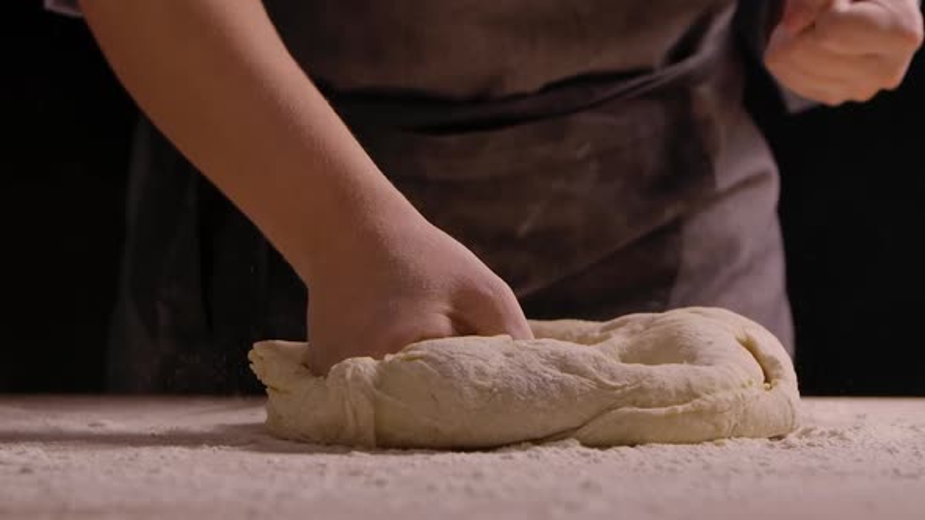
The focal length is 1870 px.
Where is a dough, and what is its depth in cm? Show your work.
Pixel: (546, 387)
Edges: (268, 401), (795, 378)
Apparent size = √((795 − 268)² + (401 − 378)²) = 528 px
Physical size ≈ 27.0 cm
Distance from the camera = focal length × physical size ÷ apparent size = 1870 × 27.0 ÷ 528 = 95.6 cm
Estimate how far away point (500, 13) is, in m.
1.30
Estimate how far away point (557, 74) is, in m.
1.32
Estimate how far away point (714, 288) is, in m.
1.38
